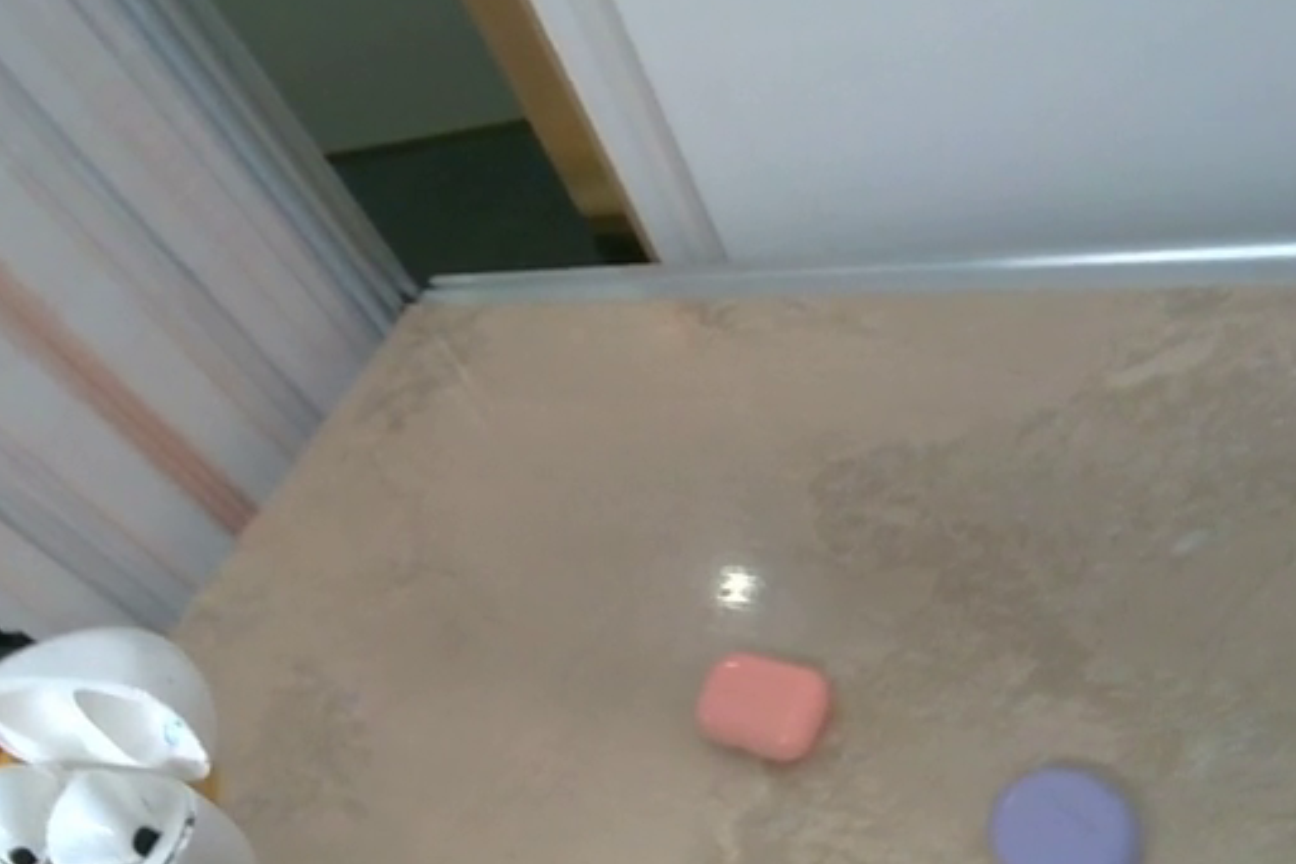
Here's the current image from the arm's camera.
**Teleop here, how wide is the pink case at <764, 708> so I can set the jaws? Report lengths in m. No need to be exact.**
0.06 meters.

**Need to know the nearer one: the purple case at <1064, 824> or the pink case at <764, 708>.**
The purple case.

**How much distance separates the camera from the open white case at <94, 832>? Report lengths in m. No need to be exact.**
0.13 meters.

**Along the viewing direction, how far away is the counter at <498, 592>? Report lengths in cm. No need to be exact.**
60 centimeters.

